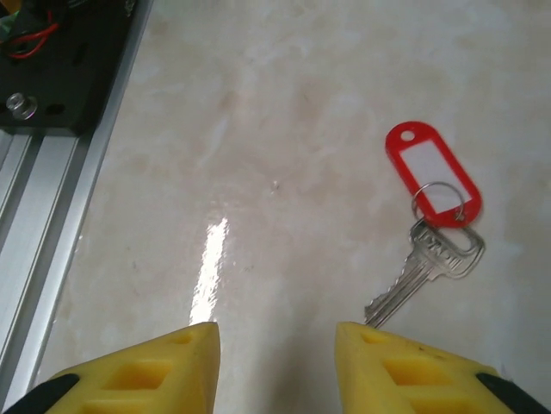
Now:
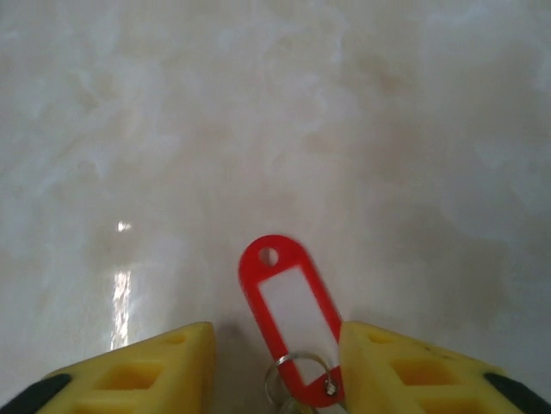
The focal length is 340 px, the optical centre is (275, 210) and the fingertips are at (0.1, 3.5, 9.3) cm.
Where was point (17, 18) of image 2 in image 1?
out of view
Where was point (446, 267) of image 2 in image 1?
out of view
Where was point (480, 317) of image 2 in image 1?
out of view
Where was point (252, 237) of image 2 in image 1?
[396, 122]
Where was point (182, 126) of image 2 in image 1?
[363, 27]
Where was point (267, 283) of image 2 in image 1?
[406, 151]
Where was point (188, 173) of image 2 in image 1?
[364, 58]
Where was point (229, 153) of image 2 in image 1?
[395, 49]
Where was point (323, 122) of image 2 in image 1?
[472, 28]
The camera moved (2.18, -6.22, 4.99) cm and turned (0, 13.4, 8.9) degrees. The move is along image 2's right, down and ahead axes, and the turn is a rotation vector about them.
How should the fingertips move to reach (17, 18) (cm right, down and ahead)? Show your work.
In image 1: out of view, so can't triangulate
Depth ≈ 12.9 cm
Right of the camera ≈ -9.9 cm
Down from the camera ≈ -7.4 cm
From the fingertips = (right, down, depth) − fingertips = (-9.9, -7.4, 12.9) − (0.1, 3.5, 9.3) = (-10.0, -10.9, 3.6) cm
Between the fingers? no
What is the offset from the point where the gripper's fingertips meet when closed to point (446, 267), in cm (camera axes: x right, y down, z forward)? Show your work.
In image 1: out of view, so can't triangulate
Depth ≈ 10.3 cm
Right of the camera = (x − centre x) × depth / focal length = (446 − 275) × 10.3 / 340 = 5.2 cm
Down from the camera = (y − centre y) × depth / focal length = (267 − 210) × 10.3 / 340 = 1.7 cm
From the fingertips = (right, down, depth) − fingertips = (5.2, 1.7, 10.3) − (0.1, 3.5, 9.3) = (5.1, -1.8, 1.0) cm
Between the fingers? no
